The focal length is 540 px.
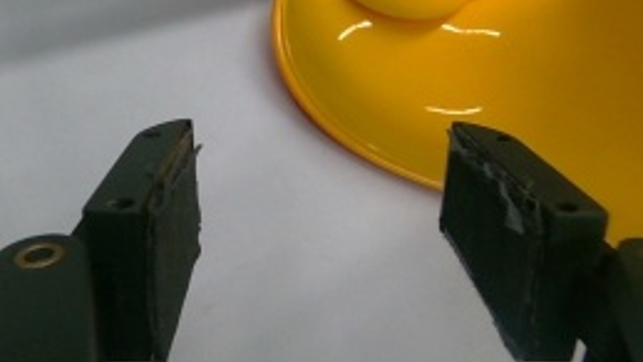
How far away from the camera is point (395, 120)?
182 millimetres

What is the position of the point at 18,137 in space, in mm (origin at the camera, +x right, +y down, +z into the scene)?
(-90, -13, 154)

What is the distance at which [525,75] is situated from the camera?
0.592ft

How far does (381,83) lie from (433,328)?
81mm

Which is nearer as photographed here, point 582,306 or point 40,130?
point 582,306

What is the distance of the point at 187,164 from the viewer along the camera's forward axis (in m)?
0.095

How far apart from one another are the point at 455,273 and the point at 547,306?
100mm

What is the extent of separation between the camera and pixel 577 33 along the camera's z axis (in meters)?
0.171

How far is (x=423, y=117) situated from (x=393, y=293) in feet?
0.193

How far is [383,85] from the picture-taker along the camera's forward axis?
0.591 ft

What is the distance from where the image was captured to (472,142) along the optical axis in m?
0.104

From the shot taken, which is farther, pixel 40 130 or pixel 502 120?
pixel 502 120

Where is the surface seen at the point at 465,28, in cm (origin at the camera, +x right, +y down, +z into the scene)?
(4.8, -5.1, 18.2)

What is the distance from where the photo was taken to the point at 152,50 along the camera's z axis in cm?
18.4

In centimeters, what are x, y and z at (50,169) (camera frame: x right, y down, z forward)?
(-7.9, -0.3, 15.3)

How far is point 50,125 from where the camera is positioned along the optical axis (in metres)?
0.159

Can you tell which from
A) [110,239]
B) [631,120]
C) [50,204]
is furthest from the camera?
[631,120]

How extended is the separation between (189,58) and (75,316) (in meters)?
0.141

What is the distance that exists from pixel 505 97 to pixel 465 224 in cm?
9.0

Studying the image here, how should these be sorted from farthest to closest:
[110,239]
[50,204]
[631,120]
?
[631,120], [50,204], [110,239]

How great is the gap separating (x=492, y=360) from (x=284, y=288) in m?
0.071

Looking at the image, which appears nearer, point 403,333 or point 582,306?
point 582,306

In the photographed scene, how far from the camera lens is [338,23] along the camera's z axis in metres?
0.180
